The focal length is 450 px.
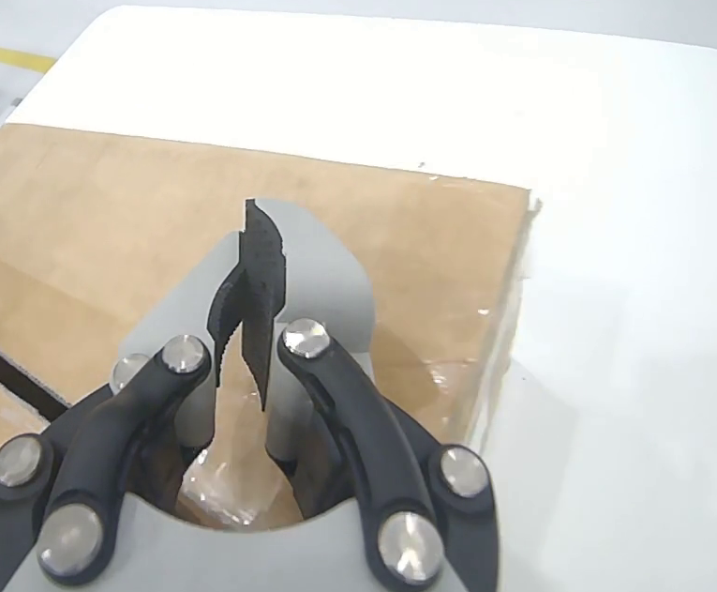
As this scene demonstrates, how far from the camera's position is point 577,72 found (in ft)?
1.106

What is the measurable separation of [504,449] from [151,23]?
24.84 inches

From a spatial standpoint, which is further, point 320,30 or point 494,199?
point 320,30

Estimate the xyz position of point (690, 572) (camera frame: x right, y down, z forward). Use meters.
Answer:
(0.145, 0.121, 0.233)

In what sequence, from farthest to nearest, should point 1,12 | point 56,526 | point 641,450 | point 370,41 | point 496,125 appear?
1. point 1,12
2. point 370,41
3. point 496,125
4. point 641,450
5. point 56,526

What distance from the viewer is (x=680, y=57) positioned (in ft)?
1.051

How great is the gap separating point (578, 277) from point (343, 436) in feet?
0.836

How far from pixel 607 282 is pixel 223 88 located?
0.381m

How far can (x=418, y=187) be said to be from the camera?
0.136m

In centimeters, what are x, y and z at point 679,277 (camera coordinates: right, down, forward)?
(17.1, -1.1, 27.7)

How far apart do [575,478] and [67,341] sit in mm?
246

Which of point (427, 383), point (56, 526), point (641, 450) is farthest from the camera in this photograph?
point (641, 450)

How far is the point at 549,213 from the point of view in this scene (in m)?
0.306

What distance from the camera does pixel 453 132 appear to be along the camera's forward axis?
0.347 meters

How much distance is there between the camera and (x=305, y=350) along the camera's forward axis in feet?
0.256

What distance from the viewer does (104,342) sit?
0.493 ft

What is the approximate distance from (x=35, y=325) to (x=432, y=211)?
15.8cm

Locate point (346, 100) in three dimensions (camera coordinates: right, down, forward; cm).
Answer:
(-1.0, -17.0, 38.8)

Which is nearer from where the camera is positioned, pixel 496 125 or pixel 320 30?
pixel 496 125

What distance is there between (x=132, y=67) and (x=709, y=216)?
58.6 cm

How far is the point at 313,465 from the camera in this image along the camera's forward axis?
0.276 feet

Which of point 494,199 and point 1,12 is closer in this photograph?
point 494,199

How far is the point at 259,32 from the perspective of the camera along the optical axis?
1.509 feet
